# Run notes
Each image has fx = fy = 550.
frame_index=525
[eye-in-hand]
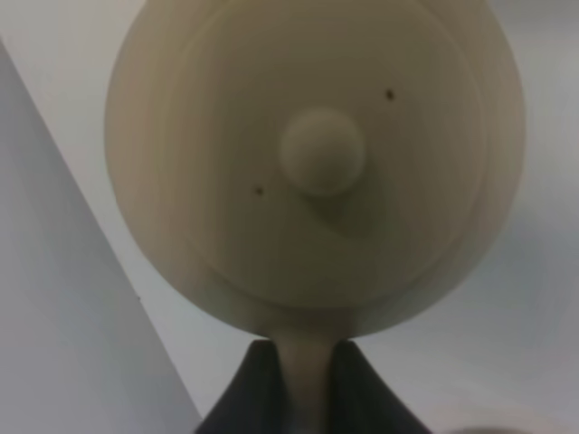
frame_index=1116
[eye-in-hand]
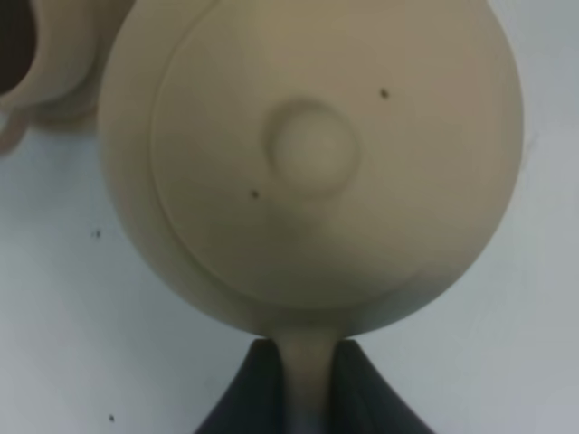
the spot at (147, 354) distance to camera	26.7 centimetres
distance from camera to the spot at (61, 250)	25.5 centimetres
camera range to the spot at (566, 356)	23.3 centimetres
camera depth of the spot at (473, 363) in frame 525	23.1 centimetres
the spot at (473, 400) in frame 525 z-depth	23.9 centimetres
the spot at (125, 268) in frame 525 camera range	27.8 centimetres
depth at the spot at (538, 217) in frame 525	19.2 centimetres
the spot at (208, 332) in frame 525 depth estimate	27.3 centimetres
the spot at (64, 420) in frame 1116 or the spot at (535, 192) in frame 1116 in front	the spot at (535, 192) in frame 1116
